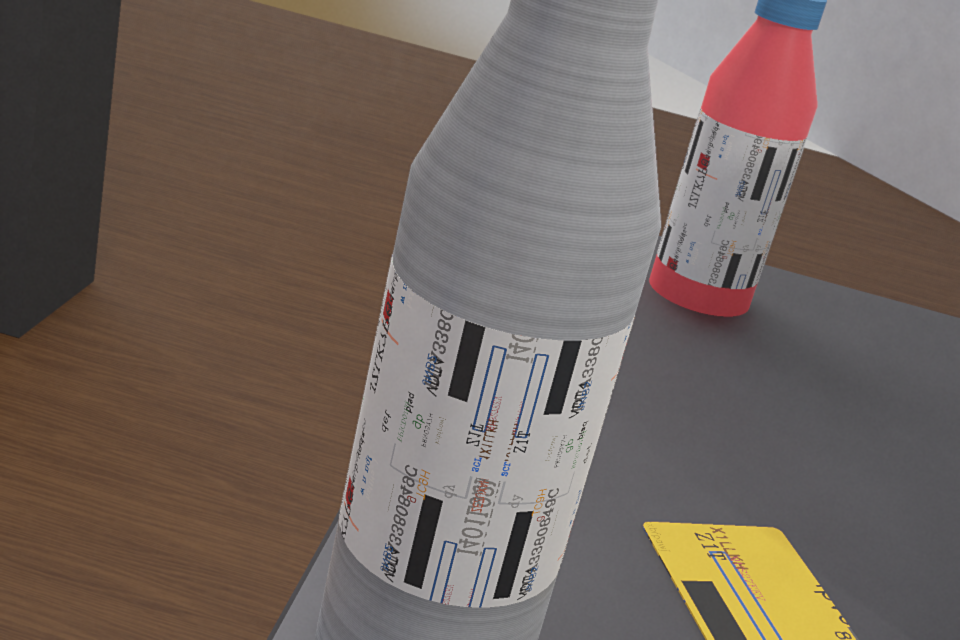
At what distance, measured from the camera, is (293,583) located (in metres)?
1.835

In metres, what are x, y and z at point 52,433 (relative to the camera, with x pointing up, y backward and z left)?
(-0.182, -2.041, 0.685)

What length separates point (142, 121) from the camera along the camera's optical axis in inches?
135.90

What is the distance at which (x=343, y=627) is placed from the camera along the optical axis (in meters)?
0.329

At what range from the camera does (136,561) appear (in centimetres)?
180.3

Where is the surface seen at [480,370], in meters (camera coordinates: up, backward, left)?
(-0.011, -0.285, 0.000)

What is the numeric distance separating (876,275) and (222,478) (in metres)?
2.249

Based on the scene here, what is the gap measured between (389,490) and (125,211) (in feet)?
8.903

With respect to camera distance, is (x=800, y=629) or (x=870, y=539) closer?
(x=800, y=629)

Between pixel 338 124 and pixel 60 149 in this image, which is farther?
pixel 338 124

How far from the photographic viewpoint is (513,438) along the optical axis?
0.292 metres

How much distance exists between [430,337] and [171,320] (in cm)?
226.0

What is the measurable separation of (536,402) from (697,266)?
341mm

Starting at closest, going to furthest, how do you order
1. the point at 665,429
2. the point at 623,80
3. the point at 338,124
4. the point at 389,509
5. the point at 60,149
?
the point at 623,80
the point at 389,509
the point at 665,429
the point at 60,149
the point at 338,124

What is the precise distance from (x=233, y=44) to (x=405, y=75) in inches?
23.54

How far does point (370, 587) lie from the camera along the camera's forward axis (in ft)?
1.043

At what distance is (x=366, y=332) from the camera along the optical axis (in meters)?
2.605

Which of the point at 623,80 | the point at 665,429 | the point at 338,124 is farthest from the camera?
the point at 338,124

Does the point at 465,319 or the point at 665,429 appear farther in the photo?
the point at 665,429

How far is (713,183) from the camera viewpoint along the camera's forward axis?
59.9 cm

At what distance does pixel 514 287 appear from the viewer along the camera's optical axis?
10.86 inches

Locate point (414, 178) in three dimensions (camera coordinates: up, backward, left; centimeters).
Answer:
(3.2, -28.8, 1.5)

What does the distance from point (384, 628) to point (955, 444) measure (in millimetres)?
327
